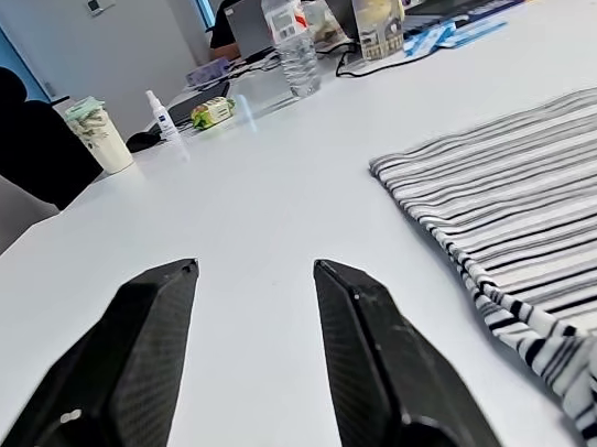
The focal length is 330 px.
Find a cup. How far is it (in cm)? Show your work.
Position in the image: (100, 137)
Opposite edges: (84, 144), (115, 128)
Size in the image = √((115 − 84)² + (144 − 128)²) = 35 px
Actual size ≈ 7.8 cm
Distance = focal length × actual size / size in the image = 330 × 7.8 / 35 = 73.5 cm
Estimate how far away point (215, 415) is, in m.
0.20
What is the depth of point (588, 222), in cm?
19.1
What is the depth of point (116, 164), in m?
0.79
